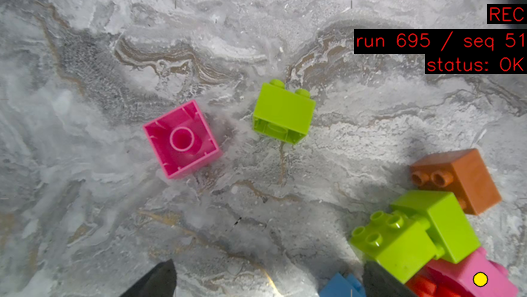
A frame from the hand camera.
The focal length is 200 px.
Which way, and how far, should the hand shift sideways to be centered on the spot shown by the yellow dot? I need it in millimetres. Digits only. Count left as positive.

-116

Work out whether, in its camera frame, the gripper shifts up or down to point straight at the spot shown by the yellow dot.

down

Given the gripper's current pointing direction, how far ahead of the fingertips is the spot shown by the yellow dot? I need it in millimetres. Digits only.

8

